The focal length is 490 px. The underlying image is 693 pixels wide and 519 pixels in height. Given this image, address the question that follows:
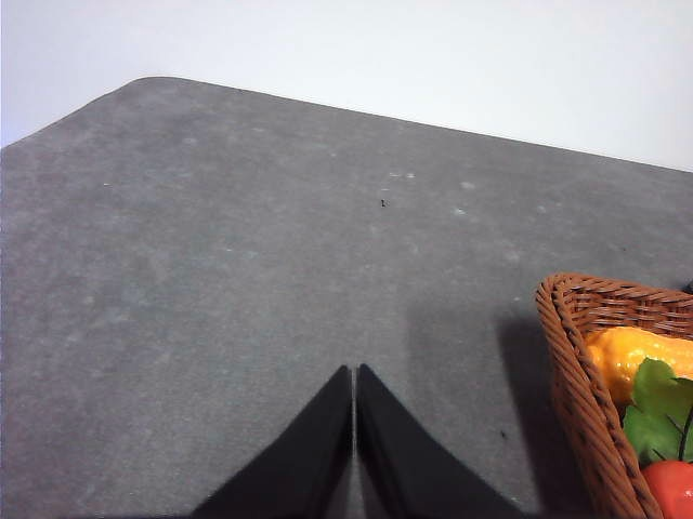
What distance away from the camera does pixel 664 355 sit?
0.829 ft

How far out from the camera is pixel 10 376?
247 mm

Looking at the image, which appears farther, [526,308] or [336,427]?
[526,308]

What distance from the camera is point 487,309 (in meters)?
0.367

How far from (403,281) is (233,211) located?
160 mm

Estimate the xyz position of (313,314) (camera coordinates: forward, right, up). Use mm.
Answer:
(329, -31, -37)

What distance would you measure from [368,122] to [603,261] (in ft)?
1.217

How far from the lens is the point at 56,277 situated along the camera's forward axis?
0.314 m

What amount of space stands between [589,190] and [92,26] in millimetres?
703

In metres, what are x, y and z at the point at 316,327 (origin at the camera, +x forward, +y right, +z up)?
(0.319, -0.028, -0.044)

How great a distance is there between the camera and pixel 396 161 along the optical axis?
58.7 cm

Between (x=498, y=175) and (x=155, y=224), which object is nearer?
(x=155, y=224)

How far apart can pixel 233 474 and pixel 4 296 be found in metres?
0.183

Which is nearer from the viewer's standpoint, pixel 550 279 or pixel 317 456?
pixel 317 456

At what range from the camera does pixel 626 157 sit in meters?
0.749

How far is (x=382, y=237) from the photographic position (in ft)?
1.409

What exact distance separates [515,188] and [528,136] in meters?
0.204

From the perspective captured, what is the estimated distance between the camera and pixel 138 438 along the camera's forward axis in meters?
0.233

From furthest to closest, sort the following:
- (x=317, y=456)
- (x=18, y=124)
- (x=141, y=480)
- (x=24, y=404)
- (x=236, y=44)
(x=18, y=124), (x=236, y=44), (x=24, y=404), (x=141, y=480), (x=317, y=456)

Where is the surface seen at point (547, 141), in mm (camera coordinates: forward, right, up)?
(741, 280, 177)

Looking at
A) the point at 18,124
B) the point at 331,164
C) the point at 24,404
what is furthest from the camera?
the point at 18,124

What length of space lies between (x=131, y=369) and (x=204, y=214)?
0.566ft

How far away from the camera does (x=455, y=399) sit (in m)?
0.287
